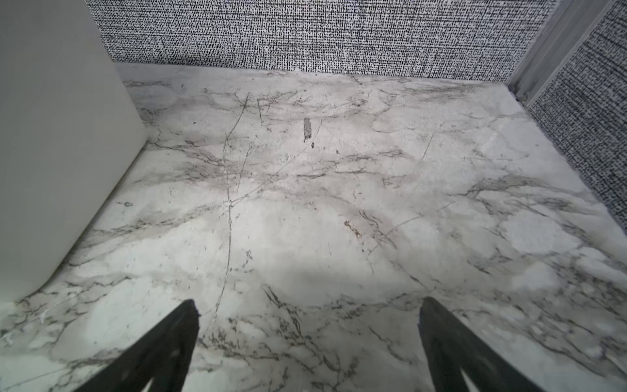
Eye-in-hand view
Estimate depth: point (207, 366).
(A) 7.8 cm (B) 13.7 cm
(B) 13.7 cm
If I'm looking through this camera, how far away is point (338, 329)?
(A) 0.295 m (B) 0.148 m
(B) 0.148 m
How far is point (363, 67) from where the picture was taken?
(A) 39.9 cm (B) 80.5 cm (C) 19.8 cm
(A) 39.9 cm
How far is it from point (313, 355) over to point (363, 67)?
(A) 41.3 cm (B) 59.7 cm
(A) 41.3 cm
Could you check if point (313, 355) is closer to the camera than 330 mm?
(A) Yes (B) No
(A) Yes
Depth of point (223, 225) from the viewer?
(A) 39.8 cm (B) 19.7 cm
(B) 19.7 cm
